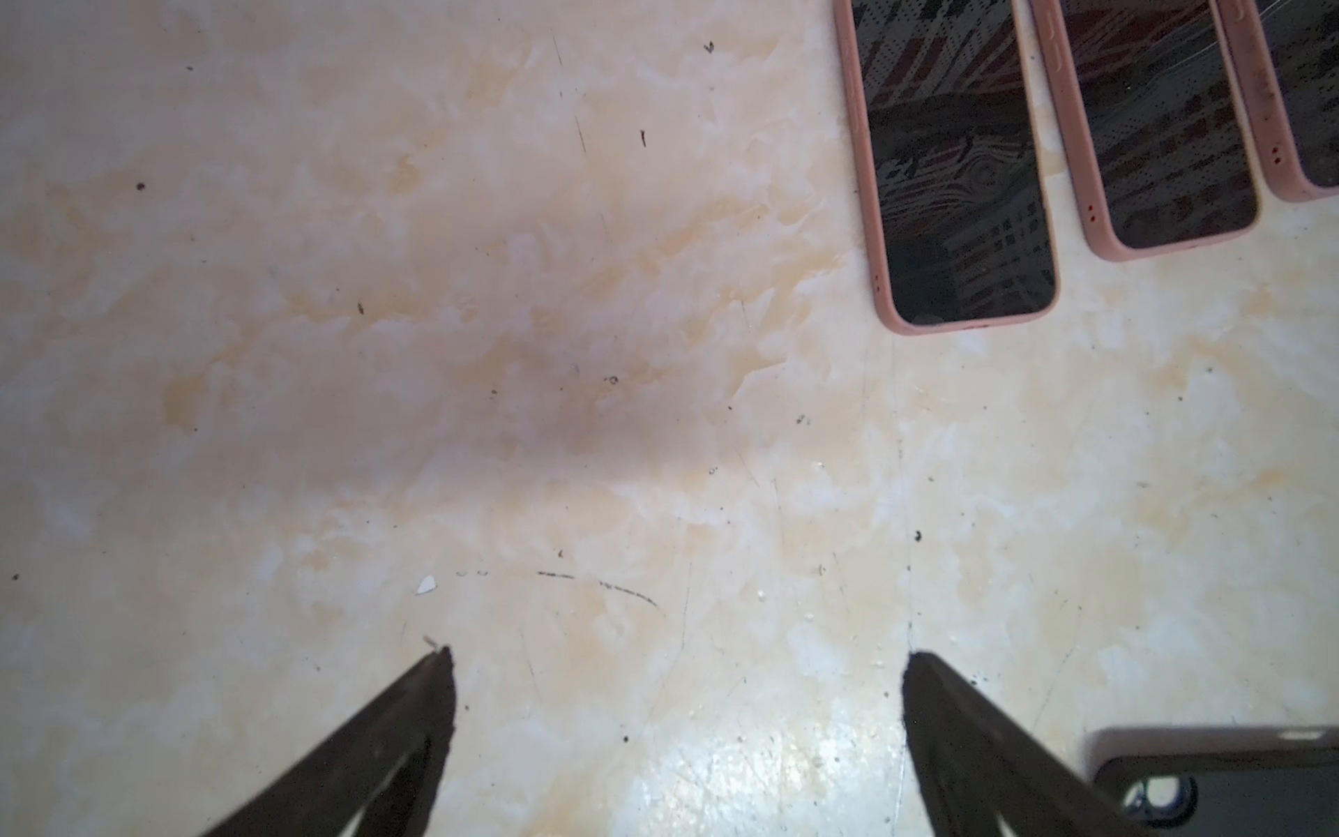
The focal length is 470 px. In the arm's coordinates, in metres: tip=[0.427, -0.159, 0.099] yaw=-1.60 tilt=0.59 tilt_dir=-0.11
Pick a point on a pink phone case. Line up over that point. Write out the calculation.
Pink phone case: pixel (1057, 56)
Where the gripper would land: (662, 585)
Gap right in the picture ≈ 0.173 m
Gap up in the picture ≈ 0.209 m
Picture right, in the arm's axes = (cos(yaw), sin(yaw)) = (cos(-1.60), sin(-1.60)) = (-0.029, -1.000)
Picture up, in the arm's axes = (-sin(yaw), cos(yaw)) = (1.000, -0.029)
Move = gap right · picture right + gap up · picture up = 0.173 · (-0.029, -1.000) + 0.209 · (1.000, -0.029) = (0.204, -0.179) m
Target = tip + move = (0.427, -0.159) + (0.204, -0.179) = (0.631, -0.338) m
Distance to move = √(0.204² + (-0.179)²) = 0.271 m
Lined up already (within 0.02 m)? 0.271 ≥ 0.02, so no
